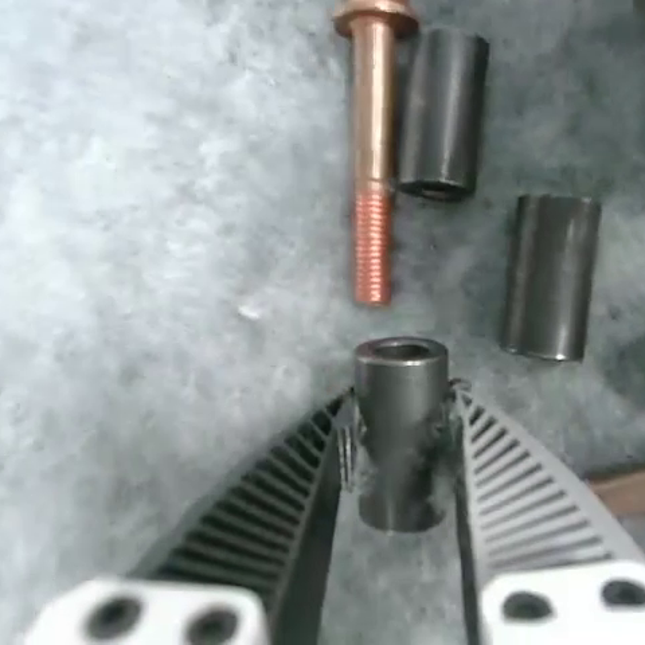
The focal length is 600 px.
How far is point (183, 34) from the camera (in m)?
0.160
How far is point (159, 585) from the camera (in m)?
0.075
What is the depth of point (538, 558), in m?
0.082
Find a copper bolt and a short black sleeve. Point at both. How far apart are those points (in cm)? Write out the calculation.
Copper bolt: pixel (370, 149), depth ≈ 13.9 cm
Short black sleeve: pixel (399, 433), depth ≈ 11.5 cm
Difference in the image plane ≈ 6.1 cm
Depth difference = 13.9 − 11.5 = 2.4 cm
Distance = √(difference in the image plane² + depth difference²) = √(6.1² + 2.4²) = 6.6 cm
